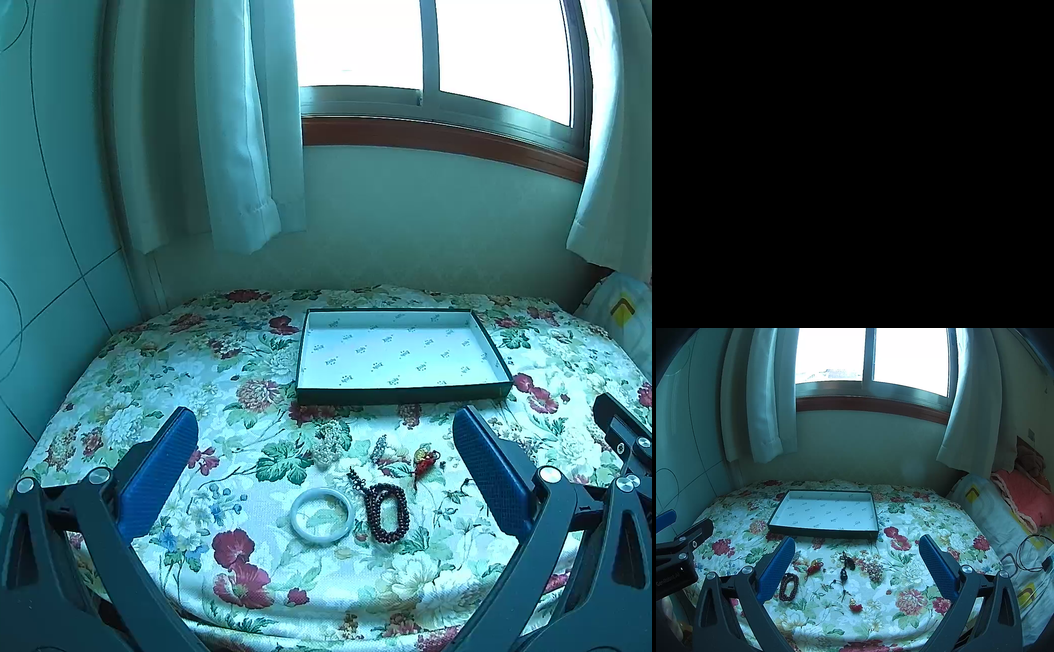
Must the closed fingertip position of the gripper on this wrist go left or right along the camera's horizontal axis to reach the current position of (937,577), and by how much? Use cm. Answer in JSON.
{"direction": "right", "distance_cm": 5.2}

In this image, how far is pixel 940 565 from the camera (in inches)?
3.17

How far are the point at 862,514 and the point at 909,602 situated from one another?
0.324 meters

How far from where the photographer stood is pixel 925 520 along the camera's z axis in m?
0.498

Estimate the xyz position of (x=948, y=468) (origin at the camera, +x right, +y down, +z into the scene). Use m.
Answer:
(0.549, -0.157, 0.786)

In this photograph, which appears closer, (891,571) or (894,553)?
(891,571)

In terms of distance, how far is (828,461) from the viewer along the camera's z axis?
2.515 ft

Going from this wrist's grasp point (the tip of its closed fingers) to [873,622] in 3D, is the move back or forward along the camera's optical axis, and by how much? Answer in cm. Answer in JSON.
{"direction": "forward", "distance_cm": 9.1}

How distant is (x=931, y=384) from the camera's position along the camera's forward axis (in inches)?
25.32

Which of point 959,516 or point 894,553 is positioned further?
point 959,516

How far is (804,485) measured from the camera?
705 mm

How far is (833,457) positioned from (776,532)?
48.0 cm

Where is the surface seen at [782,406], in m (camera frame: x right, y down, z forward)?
(-0.316, -0.372, 0.516)

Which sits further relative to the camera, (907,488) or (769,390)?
(907,488)

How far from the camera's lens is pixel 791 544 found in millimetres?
111

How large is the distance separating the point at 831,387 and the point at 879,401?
292mm

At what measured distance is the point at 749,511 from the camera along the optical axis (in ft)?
1.586

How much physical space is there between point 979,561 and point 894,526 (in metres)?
0.317

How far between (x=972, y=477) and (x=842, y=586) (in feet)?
2.539

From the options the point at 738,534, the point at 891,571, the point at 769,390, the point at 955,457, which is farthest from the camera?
the point at 955,457

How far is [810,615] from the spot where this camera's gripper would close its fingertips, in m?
0.246

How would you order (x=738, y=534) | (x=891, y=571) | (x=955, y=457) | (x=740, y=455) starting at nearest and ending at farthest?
(x=891, y=571), (x=738, y=534), (x=955, y=457), (x=740, y=455)

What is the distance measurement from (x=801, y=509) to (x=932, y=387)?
94.9cm

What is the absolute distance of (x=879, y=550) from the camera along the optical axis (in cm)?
39.0

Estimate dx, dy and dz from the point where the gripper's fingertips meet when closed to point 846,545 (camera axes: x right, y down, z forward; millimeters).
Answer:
(-32, 101, 272)

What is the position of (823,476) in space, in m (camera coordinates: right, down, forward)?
(-0.182, -0.096, 0.809)

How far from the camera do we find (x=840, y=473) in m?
0.803
